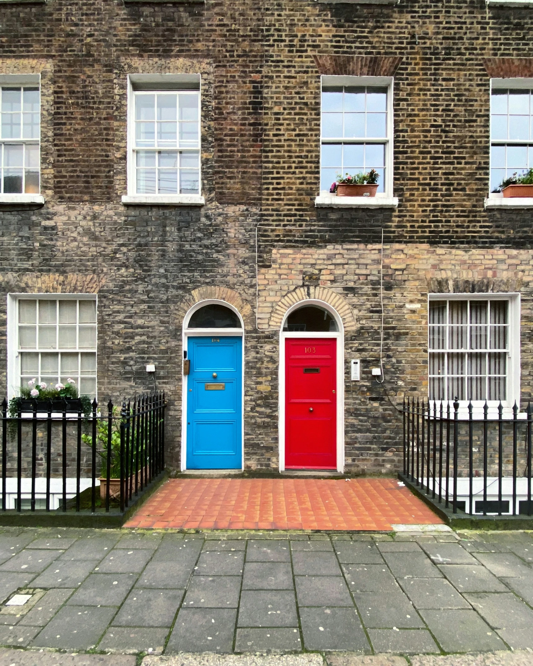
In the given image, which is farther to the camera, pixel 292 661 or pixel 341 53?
pixel 341 53

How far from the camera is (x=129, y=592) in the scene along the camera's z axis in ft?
11.5

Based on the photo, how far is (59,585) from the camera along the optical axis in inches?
142

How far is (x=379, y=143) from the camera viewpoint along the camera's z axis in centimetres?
723

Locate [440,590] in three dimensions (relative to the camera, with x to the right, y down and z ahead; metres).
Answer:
(1.42, 2.11, 3.56)

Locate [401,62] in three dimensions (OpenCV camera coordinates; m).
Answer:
(2.18, -4.36, 7.01)

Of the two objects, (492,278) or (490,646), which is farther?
(492,278)

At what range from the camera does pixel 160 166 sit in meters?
7.25

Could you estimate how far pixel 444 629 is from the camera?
3053 millimetres

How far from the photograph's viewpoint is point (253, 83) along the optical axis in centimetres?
698

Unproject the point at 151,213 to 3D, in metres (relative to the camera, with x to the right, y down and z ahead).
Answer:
(-1.85, -1.92, 6.98)

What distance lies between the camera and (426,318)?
6973mm

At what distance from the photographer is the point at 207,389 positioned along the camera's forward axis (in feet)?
23.1

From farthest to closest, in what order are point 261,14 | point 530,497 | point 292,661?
point 261,14, point 530,497, point 292,661

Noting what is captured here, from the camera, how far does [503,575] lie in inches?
150

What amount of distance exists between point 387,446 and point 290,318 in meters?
2.54

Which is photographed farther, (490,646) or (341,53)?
(341,53)

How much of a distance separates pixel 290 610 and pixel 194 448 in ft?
13.0

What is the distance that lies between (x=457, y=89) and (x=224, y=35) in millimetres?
3843

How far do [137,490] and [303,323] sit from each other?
3.49 meters

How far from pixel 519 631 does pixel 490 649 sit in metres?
0.33

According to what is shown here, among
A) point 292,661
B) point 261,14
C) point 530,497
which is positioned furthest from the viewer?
point 261,14

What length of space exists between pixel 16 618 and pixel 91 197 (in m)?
5.81
